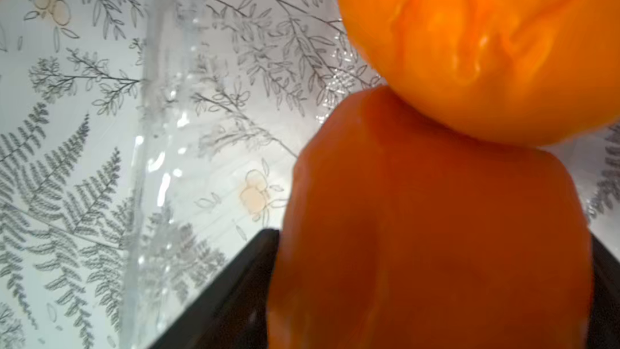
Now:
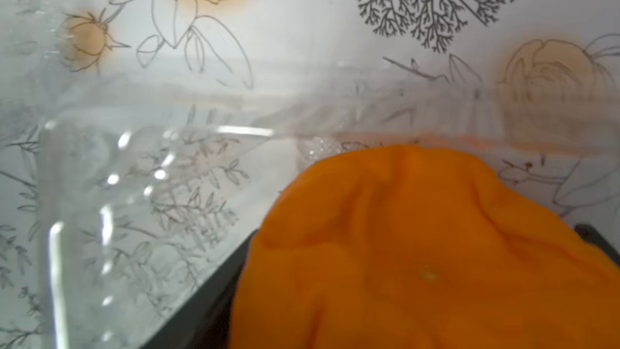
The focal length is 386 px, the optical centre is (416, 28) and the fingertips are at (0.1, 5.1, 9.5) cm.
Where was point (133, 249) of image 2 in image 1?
[240, 4]
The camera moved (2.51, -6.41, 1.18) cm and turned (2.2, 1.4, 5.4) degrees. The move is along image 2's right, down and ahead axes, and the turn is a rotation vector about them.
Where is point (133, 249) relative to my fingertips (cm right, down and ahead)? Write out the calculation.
Match in image 1: (240, 4)
Lens distortion: small
Without the rotation = (240, 4) rotated by (-2.2, -1.4, -5.4) degrees = (228, 36)
Shift in y = 36 − 249 = -213 px
Pixels from centre = 36 − 28 = 8 px
Depth = (focal length × move down − pixels from centre × move ahead) / shift = (386 × (-6.41) − 8 × 1.18) / (-213) = (-2474.26 − 9.44) / (-213) = -2483.7 / (-213) = 11.7 cm
Right of the camera ≈ -8.6 cm
Down from the camera ≈ 6.3 cm
From the fingertips = (right, down, depth) − fingertips = (-8.6, 6.3, 11.7) − (0.1, 5.1, 9.5) = (-8.7, 1.2, 2.2) cm
Between the fingers? no
